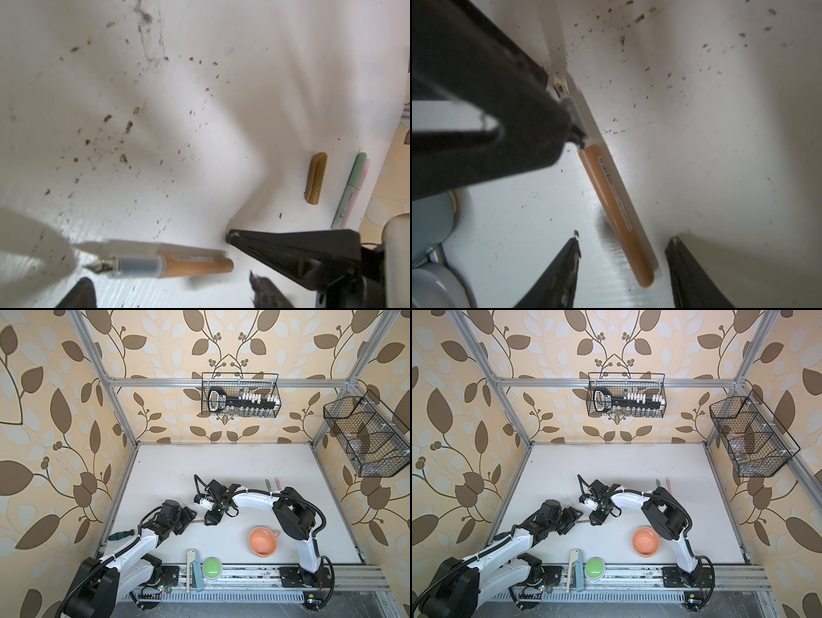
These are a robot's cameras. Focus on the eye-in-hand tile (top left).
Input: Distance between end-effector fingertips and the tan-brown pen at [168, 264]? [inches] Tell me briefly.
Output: Something like 1.5 inches.
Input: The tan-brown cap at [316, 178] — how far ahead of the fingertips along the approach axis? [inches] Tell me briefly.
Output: 6.5 inches along the approach axis.
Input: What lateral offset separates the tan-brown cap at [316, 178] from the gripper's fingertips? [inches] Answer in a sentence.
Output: It comes to 6.4 inches to the right.
